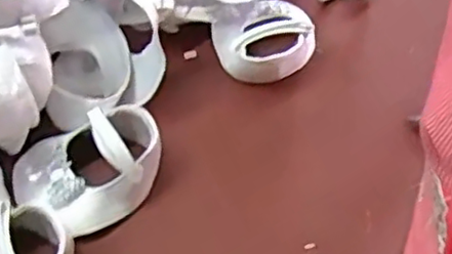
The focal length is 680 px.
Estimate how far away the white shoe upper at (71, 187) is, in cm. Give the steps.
Edges: (18, 204), (155, 121)
True size ≈ 15.6 cm
Size in the image = √((155 - 18)² + (204 - 121)²) = 160 px
Distance = focal length · true size / size in the image = 680 · 15.6 / 160 = 66.3 cm
